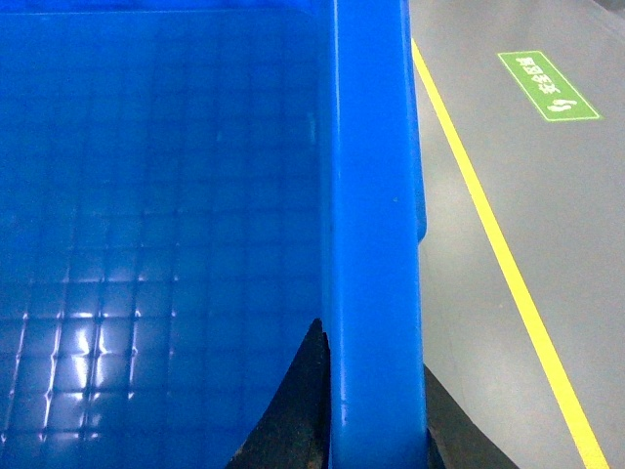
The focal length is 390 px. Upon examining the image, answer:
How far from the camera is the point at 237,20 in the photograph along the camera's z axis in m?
0.263

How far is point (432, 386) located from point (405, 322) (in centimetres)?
1.2

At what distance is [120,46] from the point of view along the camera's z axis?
26.1 centimetres

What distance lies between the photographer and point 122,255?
9.18 inches

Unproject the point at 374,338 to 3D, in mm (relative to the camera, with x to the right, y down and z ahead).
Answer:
(10, 17, 69)

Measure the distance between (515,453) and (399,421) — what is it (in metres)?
1.187

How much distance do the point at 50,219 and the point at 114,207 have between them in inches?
1.57

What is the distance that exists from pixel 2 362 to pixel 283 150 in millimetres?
203

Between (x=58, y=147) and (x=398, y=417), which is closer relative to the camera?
(x=398, y=417)

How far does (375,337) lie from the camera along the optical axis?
6.9cm

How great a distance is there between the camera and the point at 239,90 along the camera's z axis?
257 millimetres

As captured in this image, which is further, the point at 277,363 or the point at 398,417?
the point at 277,363

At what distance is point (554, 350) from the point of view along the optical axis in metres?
1.172

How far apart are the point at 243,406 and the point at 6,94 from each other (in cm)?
25.4

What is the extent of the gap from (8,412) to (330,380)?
23.5 cm

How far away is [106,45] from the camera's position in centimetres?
26.1

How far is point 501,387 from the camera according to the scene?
3.655 feet

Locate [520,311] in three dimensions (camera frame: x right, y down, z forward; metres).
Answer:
(0.637, 0.223, 1.240)

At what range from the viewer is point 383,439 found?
0.065m

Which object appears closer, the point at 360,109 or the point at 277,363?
the point at 360,109

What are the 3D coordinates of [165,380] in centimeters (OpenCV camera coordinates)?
(-8.5, 7.7, 21.4)
